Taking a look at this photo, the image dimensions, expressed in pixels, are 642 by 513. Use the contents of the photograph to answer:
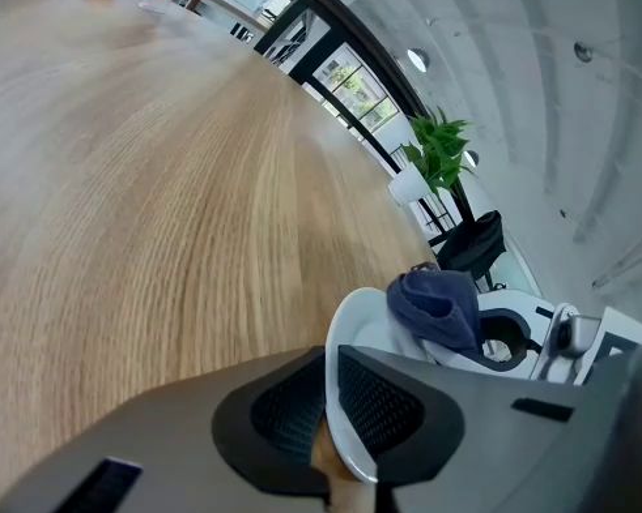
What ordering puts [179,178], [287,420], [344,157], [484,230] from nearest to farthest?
[287,420] → [179,178] → [344,157] → [484,230]

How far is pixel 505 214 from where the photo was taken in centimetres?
372.8

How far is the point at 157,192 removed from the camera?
0.268 feet

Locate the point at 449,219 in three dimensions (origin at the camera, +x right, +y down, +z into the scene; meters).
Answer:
(3.505, -1.001, 4.773)

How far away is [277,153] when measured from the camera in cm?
18.1

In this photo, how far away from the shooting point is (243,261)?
0.104m

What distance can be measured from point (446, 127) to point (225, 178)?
51.8cm

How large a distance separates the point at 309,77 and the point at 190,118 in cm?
60.2

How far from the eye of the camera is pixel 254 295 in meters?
0.100

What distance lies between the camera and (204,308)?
0.079 meters

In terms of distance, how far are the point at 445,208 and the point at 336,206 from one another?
5873mm

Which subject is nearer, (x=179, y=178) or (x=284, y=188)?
(x=179, y=178)

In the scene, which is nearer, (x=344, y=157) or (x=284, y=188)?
(x=284, y=188)

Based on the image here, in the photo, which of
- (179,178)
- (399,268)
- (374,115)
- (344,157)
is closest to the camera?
(179,178)

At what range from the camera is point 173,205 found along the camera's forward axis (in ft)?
0.283

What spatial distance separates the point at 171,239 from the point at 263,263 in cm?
5.0

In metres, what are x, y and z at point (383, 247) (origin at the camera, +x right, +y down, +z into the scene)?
(0.088, -0.013, 0.269)

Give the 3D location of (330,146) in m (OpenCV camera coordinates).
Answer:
(0.015, -0.189, 0.313)

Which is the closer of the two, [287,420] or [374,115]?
[287,420]

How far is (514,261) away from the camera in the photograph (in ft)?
11.921

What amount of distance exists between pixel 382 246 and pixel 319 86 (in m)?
0.621

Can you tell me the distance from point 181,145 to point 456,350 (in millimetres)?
254

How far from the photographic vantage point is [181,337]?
67 millimetres
